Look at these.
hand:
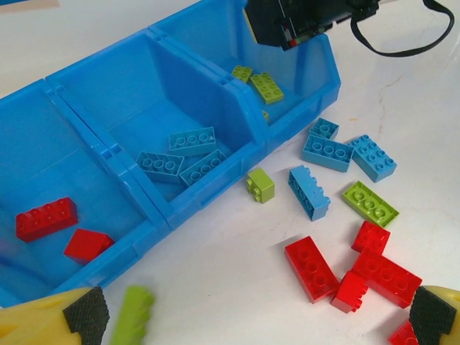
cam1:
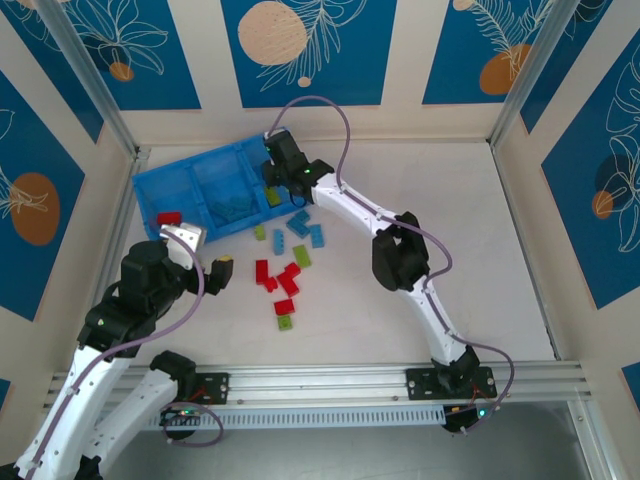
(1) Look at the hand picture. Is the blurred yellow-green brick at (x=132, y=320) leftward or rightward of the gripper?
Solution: Left.
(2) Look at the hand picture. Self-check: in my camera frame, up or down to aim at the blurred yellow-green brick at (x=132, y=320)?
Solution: Down.
